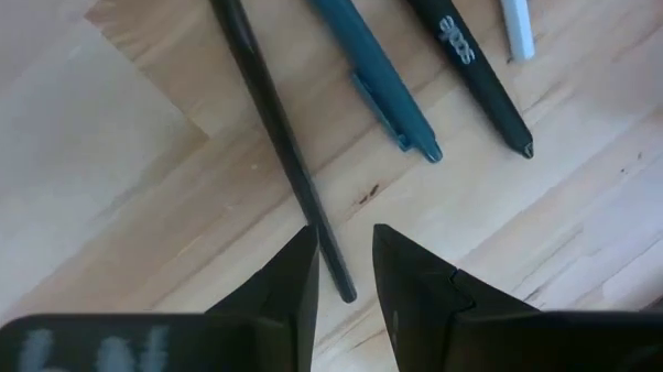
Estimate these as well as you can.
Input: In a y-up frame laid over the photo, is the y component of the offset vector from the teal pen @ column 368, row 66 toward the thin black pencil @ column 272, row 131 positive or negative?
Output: Negative
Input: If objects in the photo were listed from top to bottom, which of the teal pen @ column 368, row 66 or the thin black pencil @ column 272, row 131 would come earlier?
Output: The teal pen
